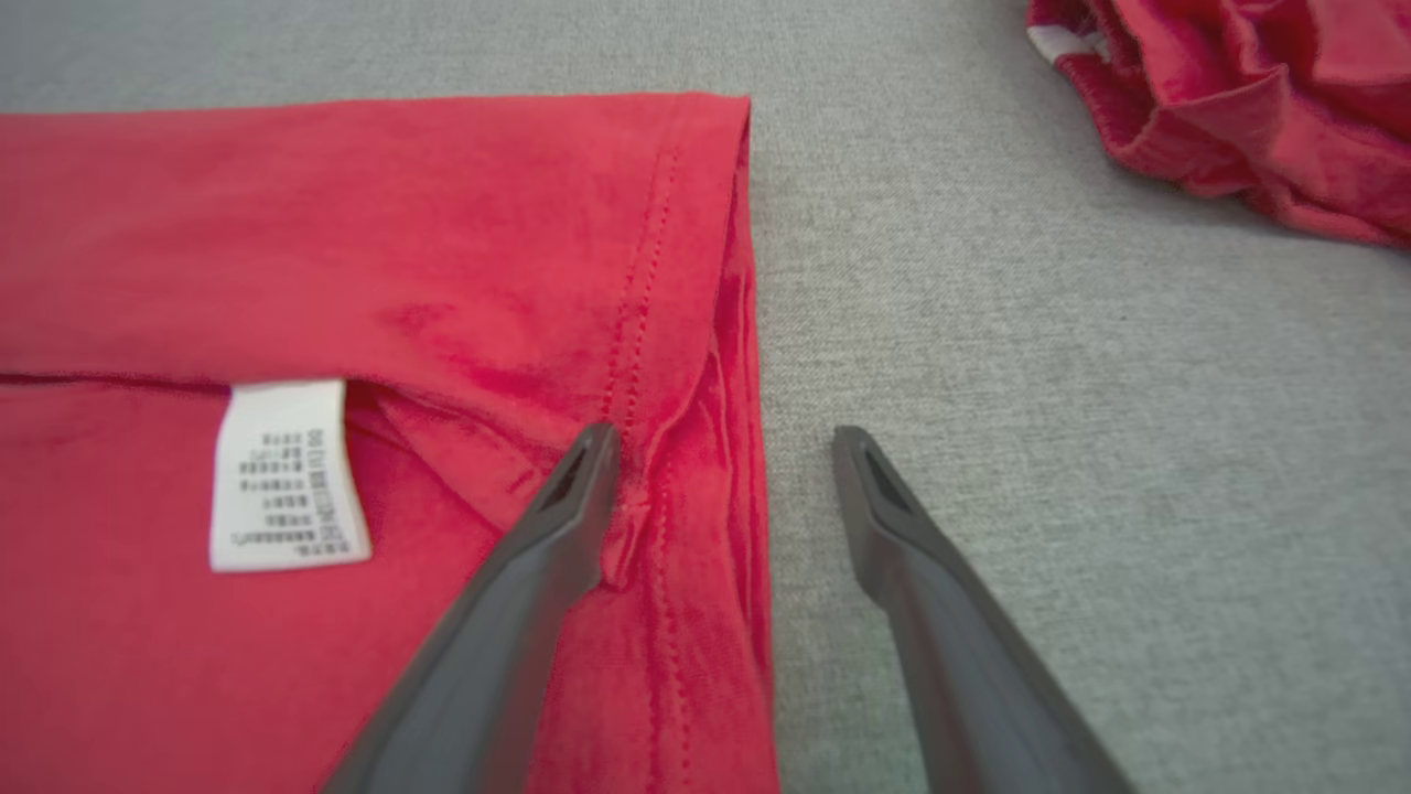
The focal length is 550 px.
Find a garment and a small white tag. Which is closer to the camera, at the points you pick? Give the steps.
Garment: pixel (477, 255), depth ~ 11.5 cm
Small white tag: pixel (287, 511), depth ~ 8.8 cm
Depths: 8.8 < 11.5
Closer: small white tag
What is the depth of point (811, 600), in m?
0.093
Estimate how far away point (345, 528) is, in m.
0.089
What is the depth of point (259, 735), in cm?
8.0
